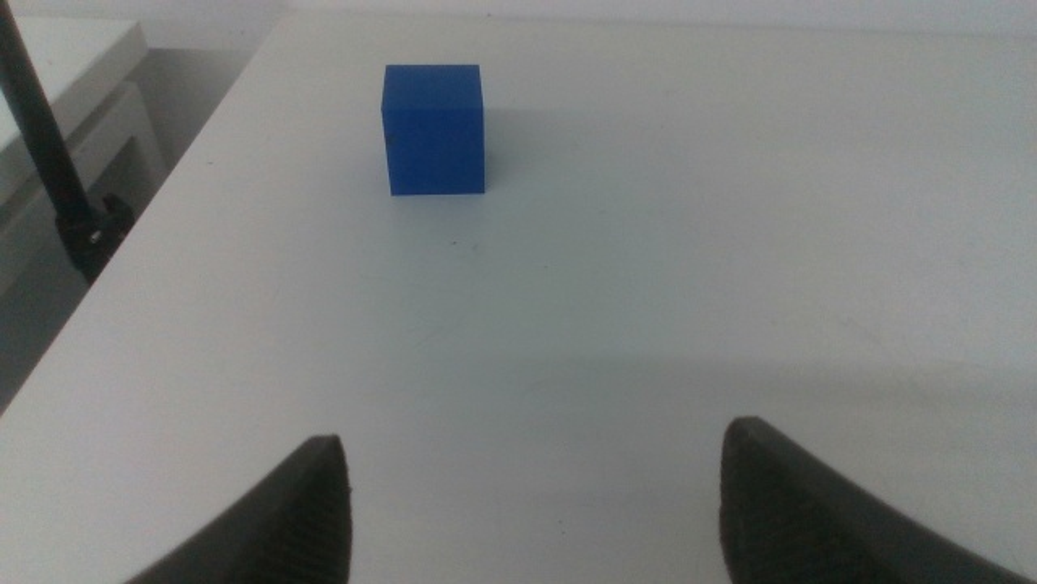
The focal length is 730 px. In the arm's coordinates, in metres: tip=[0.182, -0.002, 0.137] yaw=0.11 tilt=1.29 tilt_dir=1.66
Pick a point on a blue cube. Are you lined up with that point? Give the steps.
Blue cube: at (430, 91)
Where the gripper would land if lowered straight down: below the picture
Offset right in the picture: about -0.045 m
Offset up in the picture: about 0.284 m
Picture right, in the arm's axes = (cos(yaw), sin(yaw)) = (cos(0.11), sin(0.11)) = (0.994, 0.110)
Picture up, in the arm's axes = (-sin(yaw), cos(yaw)) = (-0.110, 0.994)
Move = offset right * picture right + offset up * picture up = -0.045 * (0.994, 0.110) + 0.284 * (-0.110, 0.994) = (-0.076, 0.277) m
Target = tip + move = (0.182, -0.002) + (-0.076, 0.277) = (0.106, 0.275) m
Distance to move = sqrt((-0.076)^2 + 0.277^2) = 0.287 m
Lined up (within 0.02 m)? 0.287 >= 0.02, so no
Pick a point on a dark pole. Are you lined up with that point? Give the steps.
Dark pole: at (91, 229)
Where the gripper would land if lowered straight down: below the picture
Offset right in the picture: about -0.261 m
Offset up in the picture: about 0.316 m
Picture right, in the arm's axes = (cos(yaw), sin(yaw)) = (cos(0.11), sin(0.11)) = (0.994, 0.110)
Picture up, in the arm's axes = (-sin(yaw), cos(yaw)) = (-0.110, 0.994)
Move = offset right * picture right + offset up * picture up = -0.261 * (0.994, 0.110) + 0.316 * (-0.110, 0.994) = (-0.294, 0.285) m
Target = tip + move = (0.182, -0.002) + (-0.294, 0.285) = (-0.112, 0.283) m
Distance to move = sqrt((-0.294)^2 + 0.285^2) = 0.409 m
Lined up (within 0.02 m)? 0.409 >= 0.02, so no
